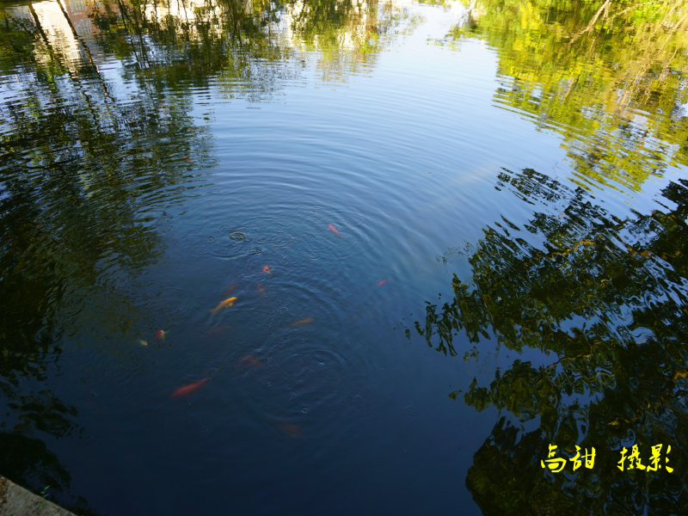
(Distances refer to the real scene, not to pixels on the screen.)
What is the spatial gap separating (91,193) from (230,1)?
112ft

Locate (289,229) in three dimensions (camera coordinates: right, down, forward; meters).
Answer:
(-1.12, -0.59, 8.46)

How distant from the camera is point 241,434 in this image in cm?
494

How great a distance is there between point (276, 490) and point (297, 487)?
23cm

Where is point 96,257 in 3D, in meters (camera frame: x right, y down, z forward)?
(-4.41, -0.01, 7.39)

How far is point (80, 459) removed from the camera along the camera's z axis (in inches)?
182

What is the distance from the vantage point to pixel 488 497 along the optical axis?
4570 millimetres

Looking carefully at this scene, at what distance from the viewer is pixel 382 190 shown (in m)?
10.3

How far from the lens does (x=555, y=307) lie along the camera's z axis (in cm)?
713

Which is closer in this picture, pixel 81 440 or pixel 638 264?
pixel 81 440

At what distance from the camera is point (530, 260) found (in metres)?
8.15

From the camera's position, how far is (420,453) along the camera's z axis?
4.94 metres

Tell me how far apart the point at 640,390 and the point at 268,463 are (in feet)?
17.3

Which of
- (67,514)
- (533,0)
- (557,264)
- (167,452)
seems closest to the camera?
(67,514)

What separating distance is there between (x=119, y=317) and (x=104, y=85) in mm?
13990

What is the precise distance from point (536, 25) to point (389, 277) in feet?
117

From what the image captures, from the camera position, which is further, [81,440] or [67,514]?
[81,440]

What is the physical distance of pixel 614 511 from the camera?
14.6ft

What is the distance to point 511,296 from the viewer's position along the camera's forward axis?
729cm

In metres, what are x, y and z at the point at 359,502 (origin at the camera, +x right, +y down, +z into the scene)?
(0.17, 2.66, 4.43)

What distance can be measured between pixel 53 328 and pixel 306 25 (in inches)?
1211

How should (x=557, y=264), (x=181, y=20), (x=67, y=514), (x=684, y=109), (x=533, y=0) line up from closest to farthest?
(x=67, y=514) < (x=557, y=264) < (x=684, y=109) < (x=181, y=20) < (x=533, y=0)

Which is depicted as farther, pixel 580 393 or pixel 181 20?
pixel 181 20
